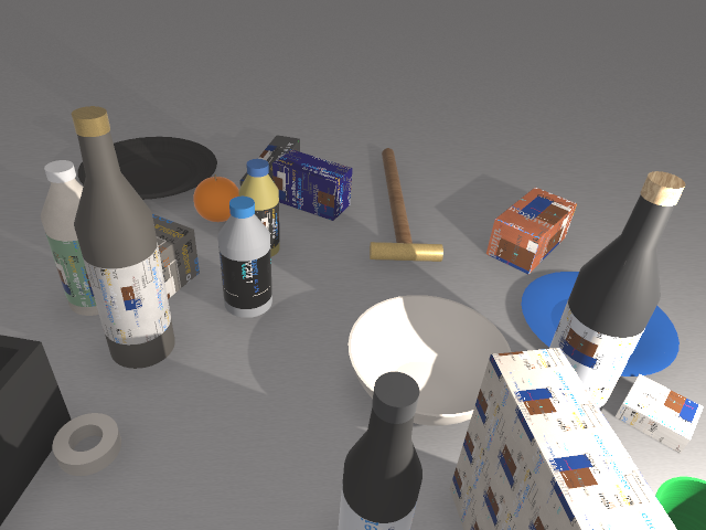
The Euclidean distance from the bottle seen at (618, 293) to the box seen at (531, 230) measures 32.6 centimetres.
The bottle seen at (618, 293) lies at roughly 52.1 centimetres from the camera.
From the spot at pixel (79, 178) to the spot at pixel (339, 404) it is 62.5 centimetres.
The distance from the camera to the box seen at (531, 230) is 83.6 centimetres.
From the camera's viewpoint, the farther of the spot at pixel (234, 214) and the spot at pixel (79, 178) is the spot at pixel (79, 178).
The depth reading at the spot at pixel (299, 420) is 62.4 centimetres.
